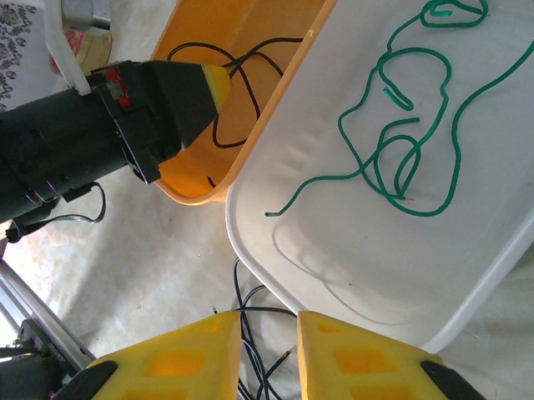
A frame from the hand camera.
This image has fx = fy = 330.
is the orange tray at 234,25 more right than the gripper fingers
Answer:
No
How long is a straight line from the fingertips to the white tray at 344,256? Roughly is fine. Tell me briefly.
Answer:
My estimate: 7 in.
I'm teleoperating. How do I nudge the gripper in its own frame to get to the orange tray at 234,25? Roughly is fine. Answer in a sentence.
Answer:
It's 1 in to the left, 4 in up and 12 in forward in the gripper's frame.
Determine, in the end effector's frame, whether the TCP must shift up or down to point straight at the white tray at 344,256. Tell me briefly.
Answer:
The gripper should go down.
